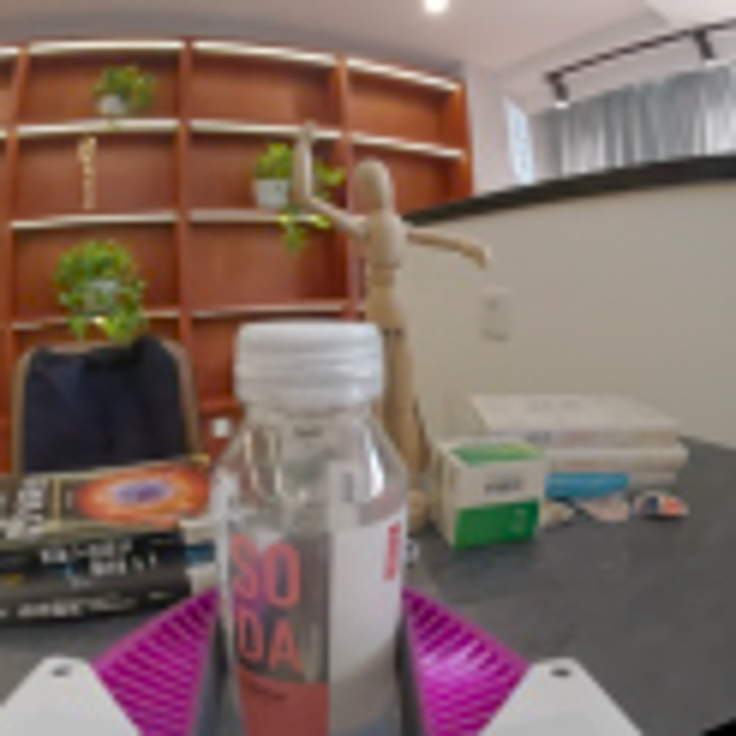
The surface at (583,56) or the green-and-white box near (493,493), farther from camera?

surface at (583,56)

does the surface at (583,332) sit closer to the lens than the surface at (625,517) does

No.

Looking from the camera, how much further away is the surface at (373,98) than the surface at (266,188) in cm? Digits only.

40

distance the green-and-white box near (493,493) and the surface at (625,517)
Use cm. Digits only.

17

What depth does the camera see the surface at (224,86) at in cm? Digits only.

228

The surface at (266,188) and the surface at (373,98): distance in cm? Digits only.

94

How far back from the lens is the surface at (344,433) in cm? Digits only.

10

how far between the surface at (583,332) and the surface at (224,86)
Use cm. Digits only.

222

